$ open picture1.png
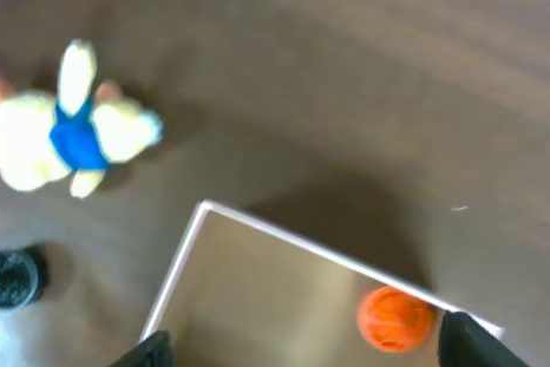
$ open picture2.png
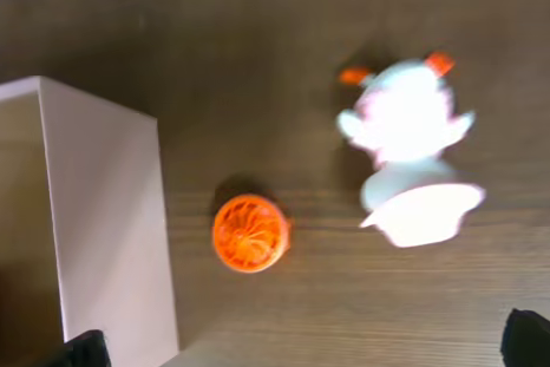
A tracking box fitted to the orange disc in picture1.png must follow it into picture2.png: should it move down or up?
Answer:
up
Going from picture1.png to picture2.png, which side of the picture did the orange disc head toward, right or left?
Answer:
left
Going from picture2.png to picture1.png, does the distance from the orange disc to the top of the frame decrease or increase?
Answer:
increase
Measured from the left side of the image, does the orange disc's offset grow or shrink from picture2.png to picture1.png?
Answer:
grow
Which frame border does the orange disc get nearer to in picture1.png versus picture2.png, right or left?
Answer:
right
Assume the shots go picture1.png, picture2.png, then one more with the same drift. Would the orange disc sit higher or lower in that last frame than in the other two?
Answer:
higher
